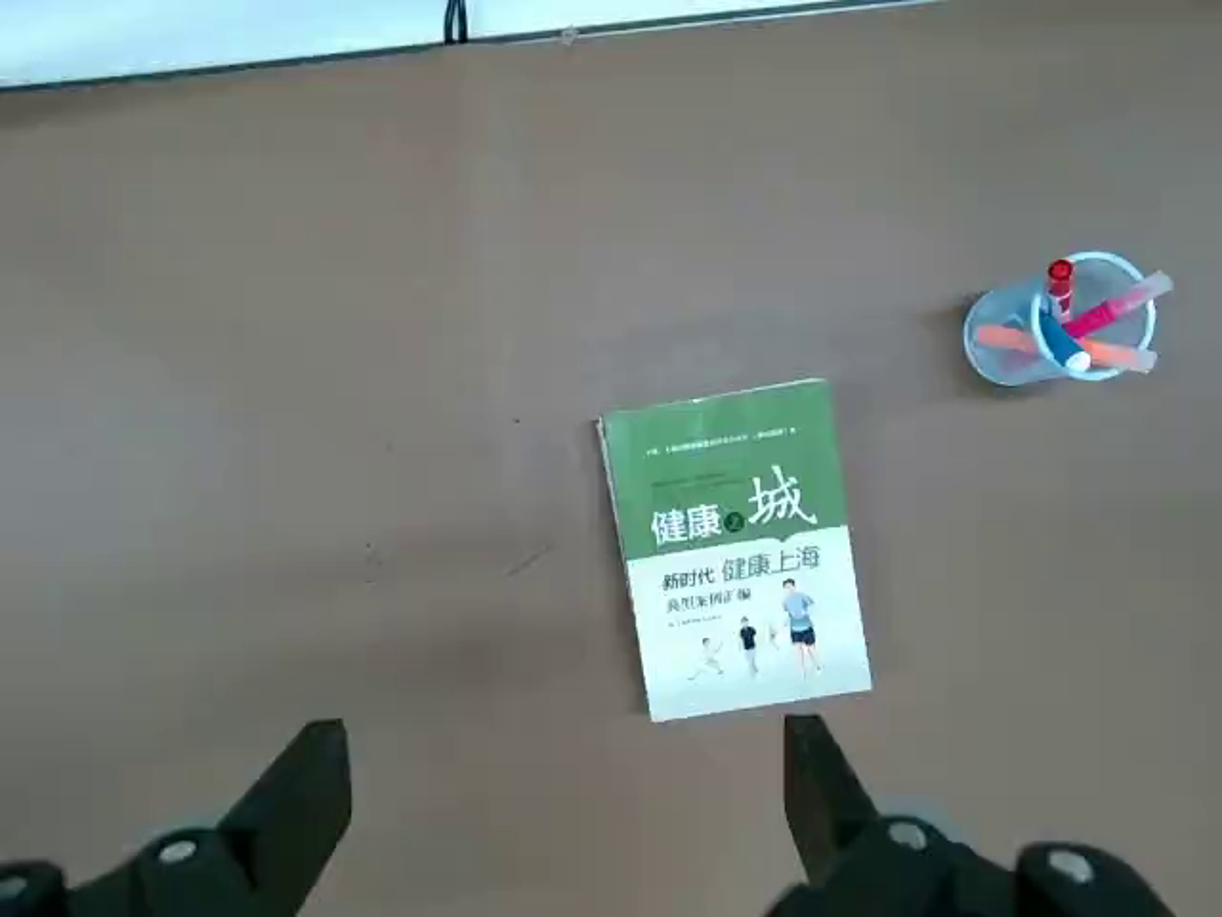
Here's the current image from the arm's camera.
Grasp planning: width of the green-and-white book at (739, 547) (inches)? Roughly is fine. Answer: Best guess: 7 in.
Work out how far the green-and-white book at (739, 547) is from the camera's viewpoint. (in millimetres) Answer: The green-and-white book at (739, 547) sits about 563 mm away.
